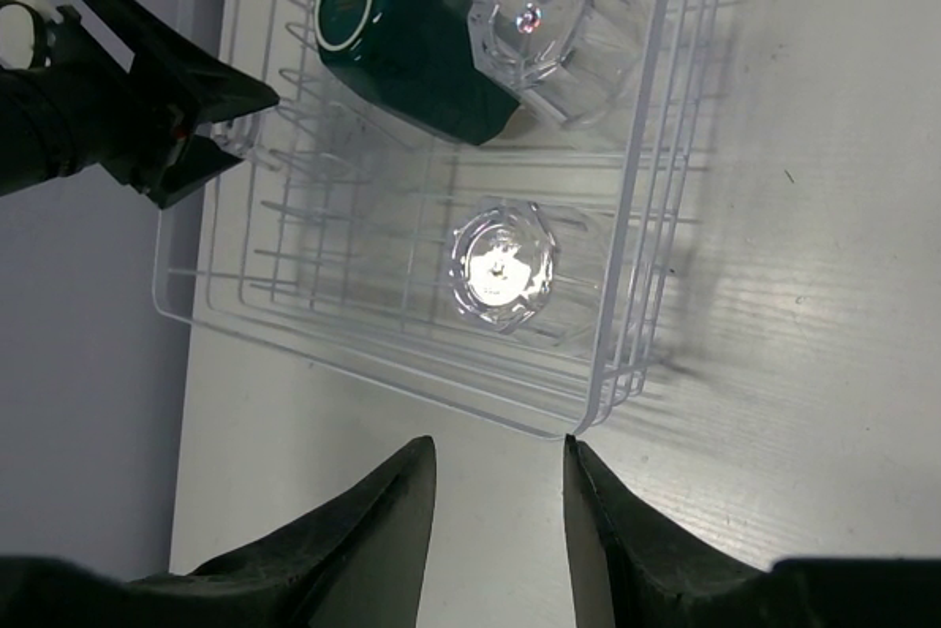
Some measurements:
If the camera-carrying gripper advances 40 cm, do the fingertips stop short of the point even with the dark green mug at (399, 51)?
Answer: no
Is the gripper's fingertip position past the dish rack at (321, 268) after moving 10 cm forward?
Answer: no
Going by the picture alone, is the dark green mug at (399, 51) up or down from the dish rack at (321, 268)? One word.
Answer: up
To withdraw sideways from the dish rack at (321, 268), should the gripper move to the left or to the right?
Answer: right
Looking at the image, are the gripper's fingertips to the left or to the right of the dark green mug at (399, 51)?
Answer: right
